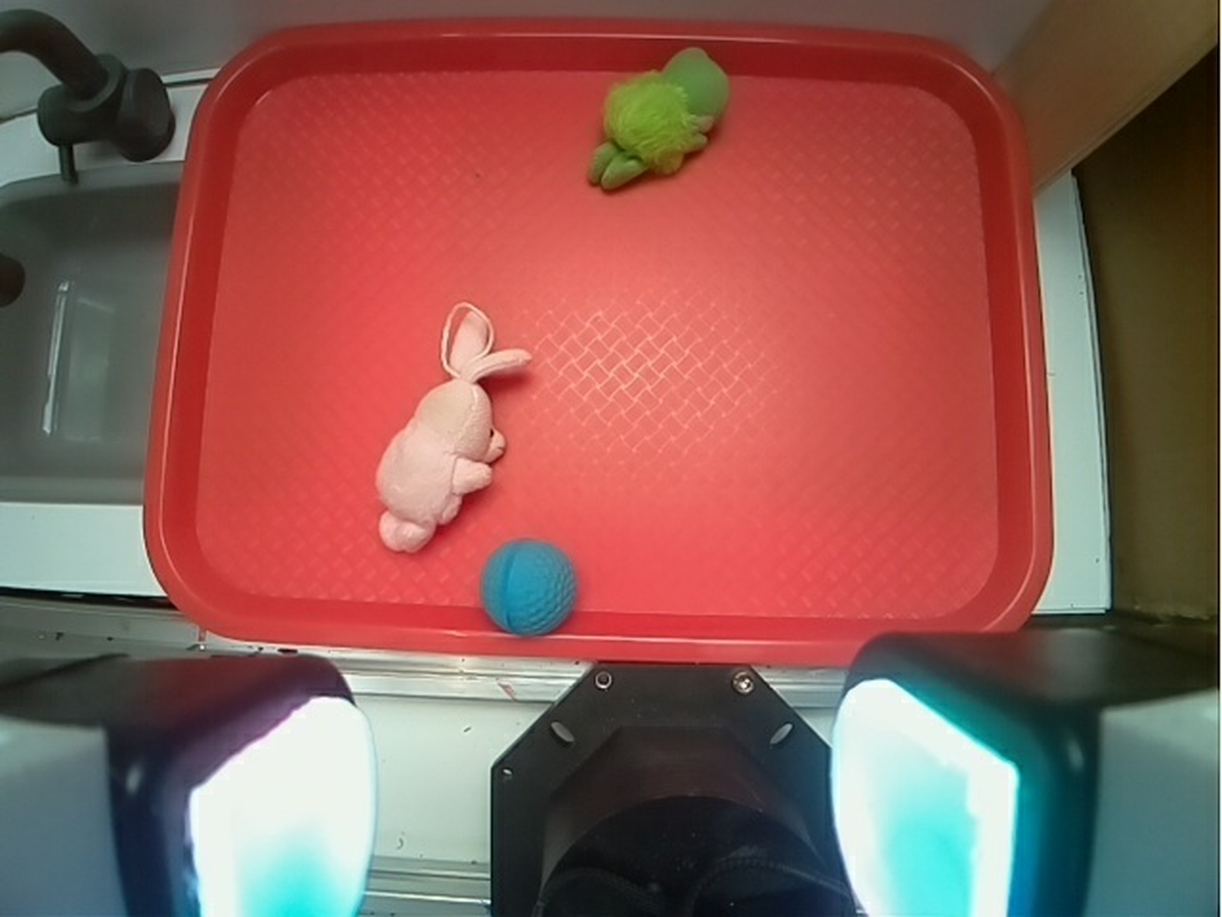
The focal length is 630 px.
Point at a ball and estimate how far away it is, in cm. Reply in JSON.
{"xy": [526, 587], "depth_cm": 27.4}
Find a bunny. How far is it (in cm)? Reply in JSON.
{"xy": [440, 461], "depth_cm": 28.2}
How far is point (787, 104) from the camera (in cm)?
32.0
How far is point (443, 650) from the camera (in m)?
0.28
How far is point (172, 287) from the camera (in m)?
0.30
